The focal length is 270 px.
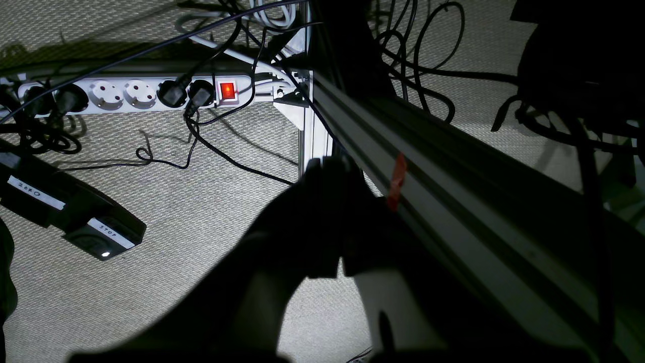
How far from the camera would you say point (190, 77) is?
48.0 cm

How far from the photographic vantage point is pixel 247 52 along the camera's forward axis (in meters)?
0.49

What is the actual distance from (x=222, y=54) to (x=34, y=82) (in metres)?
0.33

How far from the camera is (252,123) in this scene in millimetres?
624

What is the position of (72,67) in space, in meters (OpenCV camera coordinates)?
(-0.449, -0.205, 0.472)

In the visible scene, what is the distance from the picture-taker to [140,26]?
48.9cm

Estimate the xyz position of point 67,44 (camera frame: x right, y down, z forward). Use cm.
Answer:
(-46.4, -24.9, 47.8)

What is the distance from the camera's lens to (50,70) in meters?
0.47

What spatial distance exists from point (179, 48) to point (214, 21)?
0.263 ft

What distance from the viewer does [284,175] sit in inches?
28.34

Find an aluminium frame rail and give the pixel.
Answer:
[453, 166]

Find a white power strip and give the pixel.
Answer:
(136, 94)

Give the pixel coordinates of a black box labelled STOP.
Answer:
(109, 237)

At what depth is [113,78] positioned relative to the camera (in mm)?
469

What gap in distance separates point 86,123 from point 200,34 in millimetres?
299

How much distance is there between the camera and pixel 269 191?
72.9cm
